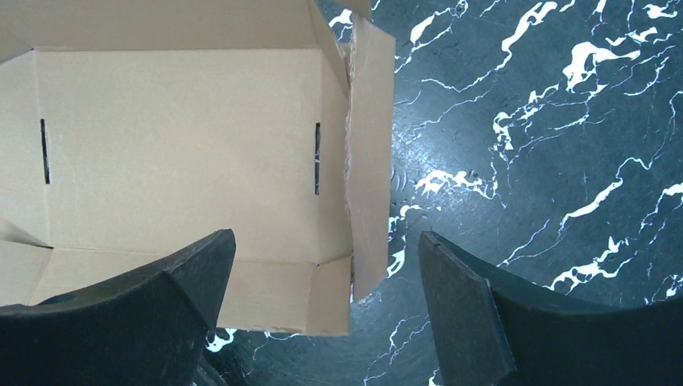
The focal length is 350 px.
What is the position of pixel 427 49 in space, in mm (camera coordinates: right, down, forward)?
(70, -121, 285)

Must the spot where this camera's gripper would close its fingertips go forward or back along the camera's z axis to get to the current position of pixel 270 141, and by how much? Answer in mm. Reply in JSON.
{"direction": "forward", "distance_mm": 154}

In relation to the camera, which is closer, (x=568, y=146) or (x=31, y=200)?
(x=568, y=146)

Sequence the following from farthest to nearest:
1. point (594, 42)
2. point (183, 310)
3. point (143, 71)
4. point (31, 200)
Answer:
point (31, 200)
point (143, 71)
point (594, 42)
point (183, 310)

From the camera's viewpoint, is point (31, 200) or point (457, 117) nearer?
point (457, 117)

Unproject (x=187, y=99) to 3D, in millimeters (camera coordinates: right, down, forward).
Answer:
(-138, -87, 309)

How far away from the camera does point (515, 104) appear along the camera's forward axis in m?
0.28

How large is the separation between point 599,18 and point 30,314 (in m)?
0.37

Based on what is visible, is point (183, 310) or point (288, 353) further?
point (288, 353)

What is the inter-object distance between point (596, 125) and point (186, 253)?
0.31 metres

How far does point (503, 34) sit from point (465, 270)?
255 mm

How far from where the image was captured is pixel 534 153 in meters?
0.28

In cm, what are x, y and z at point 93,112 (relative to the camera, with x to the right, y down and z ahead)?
(-23.0, -7.7, 32.0)

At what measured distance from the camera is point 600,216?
27.9 centimetres

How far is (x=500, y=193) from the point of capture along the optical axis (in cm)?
28.6

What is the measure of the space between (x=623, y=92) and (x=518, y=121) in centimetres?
8.2

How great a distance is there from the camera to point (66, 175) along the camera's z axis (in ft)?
1.07

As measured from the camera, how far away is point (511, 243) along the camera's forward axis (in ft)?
0.94

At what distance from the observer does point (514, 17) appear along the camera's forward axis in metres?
0.28

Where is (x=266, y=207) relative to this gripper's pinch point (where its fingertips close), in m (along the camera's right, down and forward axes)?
(-0.059, -0.008, 0.158)

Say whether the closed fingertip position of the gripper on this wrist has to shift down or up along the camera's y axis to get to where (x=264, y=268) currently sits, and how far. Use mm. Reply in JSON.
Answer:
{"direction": "down", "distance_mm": 46}

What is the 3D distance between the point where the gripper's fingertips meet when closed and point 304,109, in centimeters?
17.7

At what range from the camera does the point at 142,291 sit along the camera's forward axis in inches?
3.20

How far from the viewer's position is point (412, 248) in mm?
296

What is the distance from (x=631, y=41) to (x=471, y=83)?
124mm

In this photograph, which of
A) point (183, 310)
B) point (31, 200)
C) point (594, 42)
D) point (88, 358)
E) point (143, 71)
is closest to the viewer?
point (88, 358)

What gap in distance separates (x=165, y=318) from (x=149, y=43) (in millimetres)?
295
